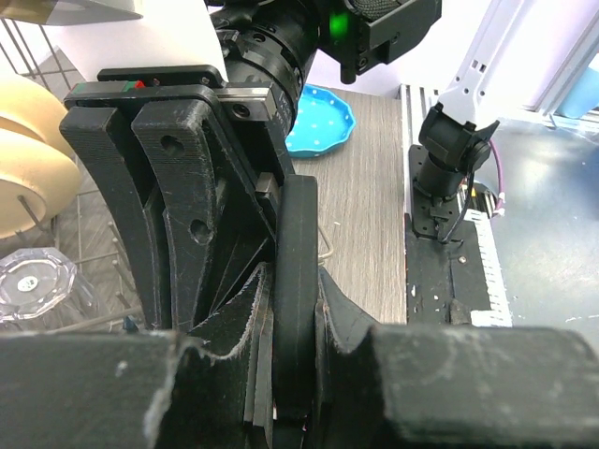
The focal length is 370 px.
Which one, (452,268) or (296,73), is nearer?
(296,73)

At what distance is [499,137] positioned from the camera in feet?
2.263

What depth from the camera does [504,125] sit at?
714 millimetres

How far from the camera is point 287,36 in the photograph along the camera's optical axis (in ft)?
0.583

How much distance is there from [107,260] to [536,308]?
1.750 ft

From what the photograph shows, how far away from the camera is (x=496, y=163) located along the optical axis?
1.986 feet

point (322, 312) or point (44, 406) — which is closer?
point (44, 406)

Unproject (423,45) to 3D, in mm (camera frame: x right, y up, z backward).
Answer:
(240, 354, -711)

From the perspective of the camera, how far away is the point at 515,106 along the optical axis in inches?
29.79

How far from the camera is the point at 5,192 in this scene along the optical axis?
0.329 meters

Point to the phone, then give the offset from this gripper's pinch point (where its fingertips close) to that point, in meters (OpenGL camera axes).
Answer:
(299, 253), offset (0.003, 0.010, 0.041)

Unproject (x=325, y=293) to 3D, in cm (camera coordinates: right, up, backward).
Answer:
(0.7, -2.0, -10.8)

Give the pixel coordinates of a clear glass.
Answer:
(32,282)

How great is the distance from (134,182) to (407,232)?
0.443m

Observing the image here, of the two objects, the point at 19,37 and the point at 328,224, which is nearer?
the point at 328,224

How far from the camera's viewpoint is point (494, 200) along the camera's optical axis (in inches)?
22.76

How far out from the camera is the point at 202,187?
12.3cm

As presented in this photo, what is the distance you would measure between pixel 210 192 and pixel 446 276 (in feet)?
1.392

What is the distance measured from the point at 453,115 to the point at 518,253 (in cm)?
22.4
